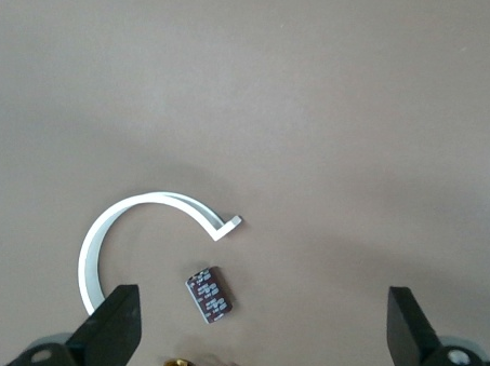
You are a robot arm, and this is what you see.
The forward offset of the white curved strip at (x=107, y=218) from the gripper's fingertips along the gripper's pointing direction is 25.7 cm.
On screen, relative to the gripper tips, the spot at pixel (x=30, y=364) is lower.
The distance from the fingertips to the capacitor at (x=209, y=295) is 26.3 cm.
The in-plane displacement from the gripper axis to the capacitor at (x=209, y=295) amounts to 6.9 cm to the left and 9.9 cm down.
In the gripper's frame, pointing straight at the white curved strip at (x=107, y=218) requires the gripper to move down.
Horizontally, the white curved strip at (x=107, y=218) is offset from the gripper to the left.
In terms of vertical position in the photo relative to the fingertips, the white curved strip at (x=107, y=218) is further up.
